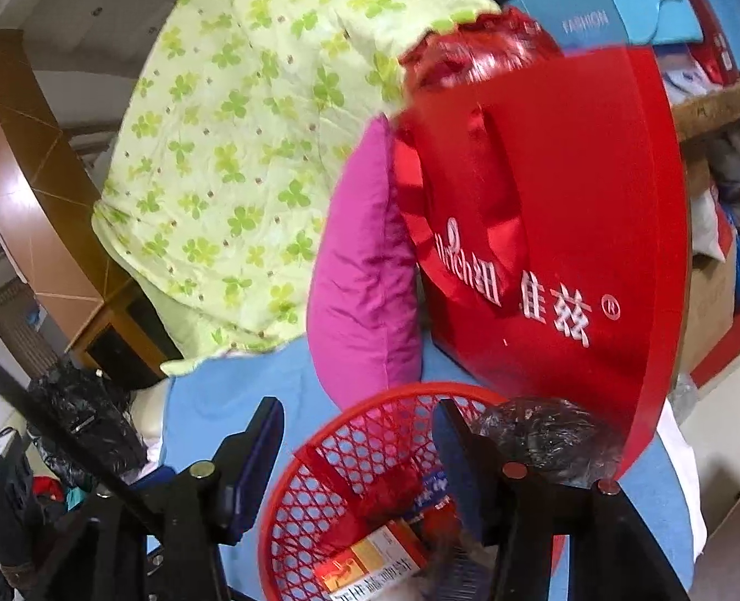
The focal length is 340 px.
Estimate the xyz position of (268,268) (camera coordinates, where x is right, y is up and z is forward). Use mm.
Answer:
(-325, 104, 1052)

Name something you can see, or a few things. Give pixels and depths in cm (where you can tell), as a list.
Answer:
- black plastic bag [552, 438]: 17.2 cm
- pink pillow [366, 285]: 35.9 cm
- wooden shelf [723, 98]
- red gift bag [558, 235]: 17.6 cm
- crumpled red plastic bag [393, 499]: 27.5 cm
- red mesh basket [349, 449]

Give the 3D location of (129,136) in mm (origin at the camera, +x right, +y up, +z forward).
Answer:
(-907, 644, 933)

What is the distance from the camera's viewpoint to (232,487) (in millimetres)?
69

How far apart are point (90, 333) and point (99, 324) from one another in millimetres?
89

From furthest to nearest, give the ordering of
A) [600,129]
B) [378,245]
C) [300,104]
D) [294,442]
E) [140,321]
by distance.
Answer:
1. [140,321]
2. [300,104]
3. [294,442]
4. [378,245]
5. [600,129]

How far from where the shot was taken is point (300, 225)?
1.02 m

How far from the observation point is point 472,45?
26.5 cm

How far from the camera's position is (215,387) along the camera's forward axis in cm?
80.4

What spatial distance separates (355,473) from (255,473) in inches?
9.85

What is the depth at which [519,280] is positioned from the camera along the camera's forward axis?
0.22 meters

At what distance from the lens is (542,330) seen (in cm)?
22.5

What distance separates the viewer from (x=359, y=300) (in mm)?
365

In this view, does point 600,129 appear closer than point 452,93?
Yes

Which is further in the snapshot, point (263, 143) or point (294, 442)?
point (263, 143)

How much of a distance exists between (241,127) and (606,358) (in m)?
1.12

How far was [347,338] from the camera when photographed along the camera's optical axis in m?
0.39

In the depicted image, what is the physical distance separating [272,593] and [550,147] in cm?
34.8
